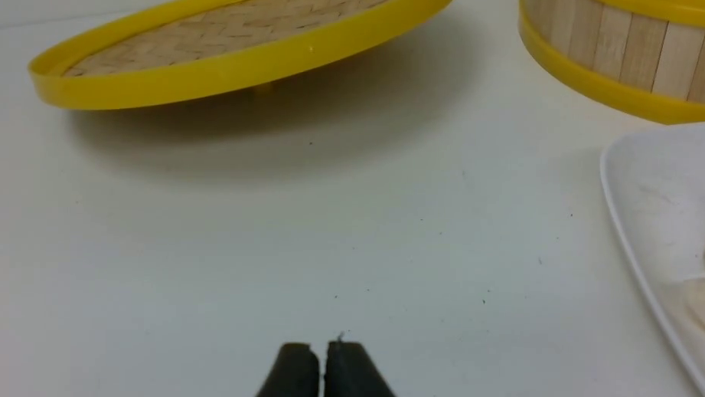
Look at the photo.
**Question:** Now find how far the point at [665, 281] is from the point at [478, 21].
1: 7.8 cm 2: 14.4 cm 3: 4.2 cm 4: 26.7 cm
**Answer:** 4

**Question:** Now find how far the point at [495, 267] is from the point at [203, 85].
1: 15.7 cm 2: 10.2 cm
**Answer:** 1

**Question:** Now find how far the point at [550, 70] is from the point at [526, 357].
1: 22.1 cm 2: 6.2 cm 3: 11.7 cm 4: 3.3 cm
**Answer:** 1

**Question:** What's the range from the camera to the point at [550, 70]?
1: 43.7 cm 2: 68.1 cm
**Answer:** 1

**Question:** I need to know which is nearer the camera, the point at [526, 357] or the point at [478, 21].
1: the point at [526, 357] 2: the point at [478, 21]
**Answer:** 1

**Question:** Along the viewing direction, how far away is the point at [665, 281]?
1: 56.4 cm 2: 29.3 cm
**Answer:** 2

